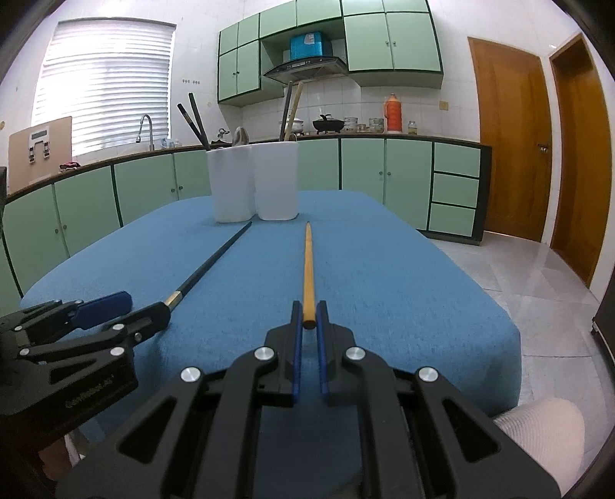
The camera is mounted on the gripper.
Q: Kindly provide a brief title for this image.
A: Gripper at a Kitchen Table
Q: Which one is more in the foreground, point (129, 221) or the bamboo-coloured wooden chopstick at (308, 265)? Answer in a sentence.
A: It's the bamboo-coloured wooden chopstick at (308, 265).
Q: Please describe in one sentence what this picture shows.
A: The picture shows black gripper jaws in front of a table with a blue covering, on which there are slender sticks and two white containers, in a kitchen with green cabinets.
